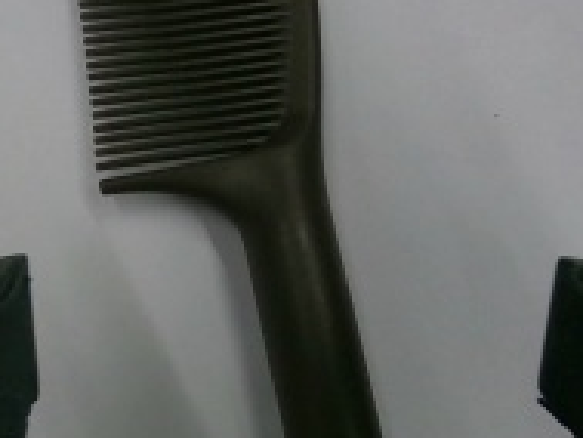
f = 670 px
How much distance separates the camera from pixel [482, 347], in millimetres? Approx. 153 mm.
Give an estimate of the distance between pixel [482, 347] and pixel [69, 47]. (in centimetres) Approx. 11 cm.
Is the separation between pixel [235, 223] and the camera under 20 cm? Yes.
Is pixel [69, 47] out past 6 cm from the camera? Yes.
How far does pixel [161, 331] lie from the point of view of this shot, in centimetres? Approx. 13 cm.
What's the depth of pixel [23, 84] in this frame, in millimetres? Approx. 134 mm.
